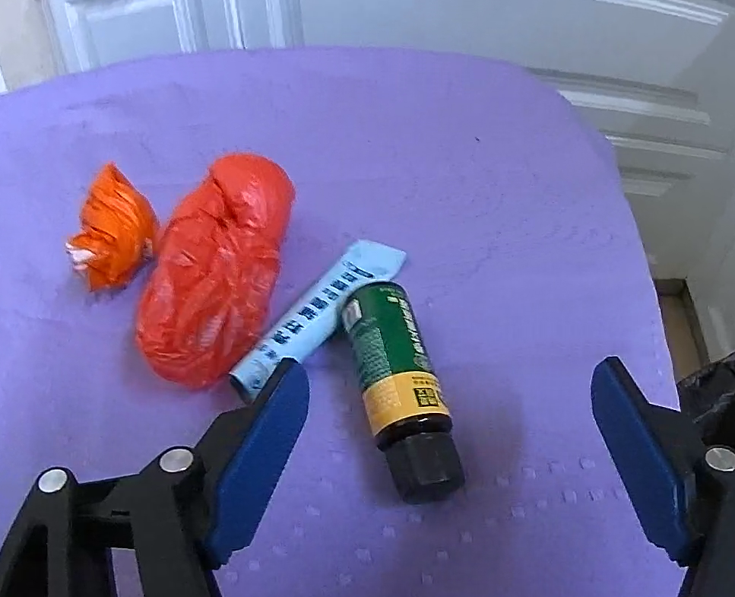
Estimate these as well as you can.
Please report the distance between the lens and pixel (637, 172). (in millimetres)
I'd say 644 mm.
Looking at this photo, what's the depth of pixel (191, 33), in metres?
Around 0.586 m.
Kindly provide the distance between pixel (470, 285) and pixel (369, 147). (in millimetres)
I'd say 111 mm.
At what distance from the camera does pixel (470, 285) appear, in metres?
About 0.178 m.
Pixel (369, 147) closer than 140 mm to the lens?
no
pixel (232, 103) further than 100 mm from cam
yes
